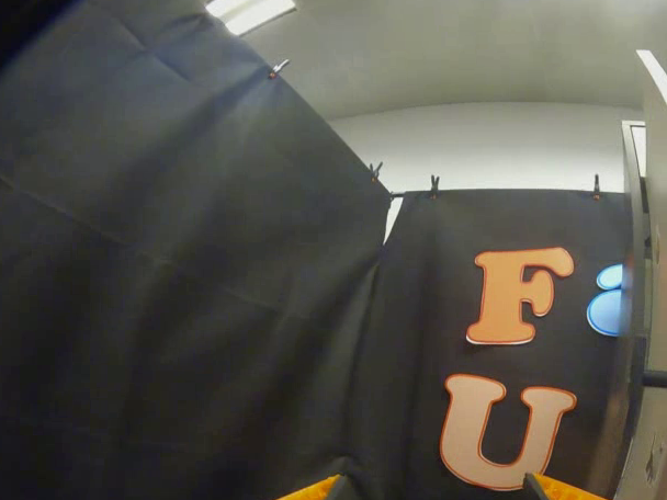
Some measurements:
In the depth comparison of pixel <221, 239> and pixel <615, 115>, the closer one is pixel <221, 239>.
The range from the camera to pixel <138, 268> is 0.515 m.
In this image, pixel <573, 98> is behind pixel <179, 140> by roughly 0.879 m.
